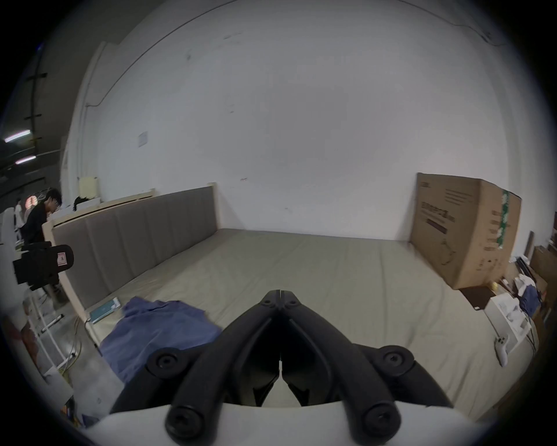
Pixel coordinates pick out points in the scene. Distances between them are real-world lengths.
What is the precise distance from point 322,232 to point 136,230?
44.75 inches

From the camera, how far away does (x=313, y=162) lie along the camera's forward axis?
1.029 m

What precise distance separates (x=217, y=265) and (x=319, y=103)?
1.168 m

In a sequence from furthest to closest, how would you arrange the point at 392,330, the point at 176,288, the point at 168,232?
the point at 168,232 → the point at 176,288 → the point at 392,330

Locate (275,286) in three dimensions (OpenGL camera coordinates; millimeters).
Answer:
(-12, -245, -612)

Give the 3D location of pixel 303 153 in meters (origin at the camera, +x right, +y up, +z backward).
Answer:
(0.169, 0.464, -1.028)

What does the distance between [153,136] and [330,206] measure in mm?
1959

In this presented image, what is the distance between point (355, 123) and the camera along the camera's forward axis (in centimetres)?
87.1

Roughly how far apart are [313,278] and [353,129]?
0.936 m

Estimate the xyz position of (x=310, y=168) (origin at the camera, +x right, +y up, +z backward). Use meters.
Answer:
(0.213, 0.365, -1.045)

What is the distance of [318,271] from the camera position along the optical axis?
698mm

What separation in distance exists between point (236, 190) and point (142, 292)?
94.7 cm

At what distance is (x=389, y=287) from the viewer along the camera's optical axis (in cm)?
53.9

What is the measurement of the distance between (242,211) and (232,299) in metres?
0.826

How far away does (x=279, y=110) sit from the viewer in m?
0.978

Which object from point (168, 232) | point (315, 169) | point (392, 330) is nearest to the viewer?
point (392, 330)

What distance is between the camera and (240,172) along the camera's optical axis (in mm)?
1183

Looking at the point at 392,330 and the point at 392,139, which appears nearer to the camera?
the point at 392,330

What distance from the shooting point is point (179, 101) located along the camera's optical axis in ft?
3.732

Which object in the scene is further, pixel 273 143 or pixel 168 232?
pixel 273 143

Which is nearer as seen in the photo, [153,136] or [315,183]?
[315,183]

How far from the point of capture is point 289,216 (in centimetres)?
117.7

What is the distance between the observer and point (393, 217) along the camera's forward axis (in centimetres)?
96.7
